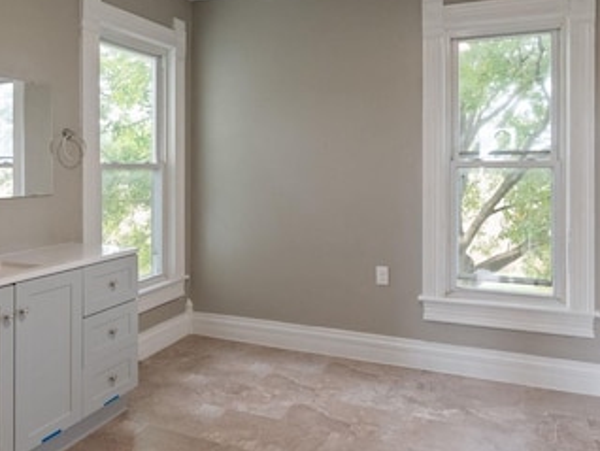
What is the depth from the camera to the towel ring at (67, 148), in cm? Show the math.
Opposite edges: (68, 127), (68, 169)
Physical size across the view ≈ 24.1 cm
Size in the image = 169 - 127 = 42 px
Focal length ≈ 480 px
Depth = focal length × physical size / size in the image = 480 × 24.1 / 42 = 275.4 cm
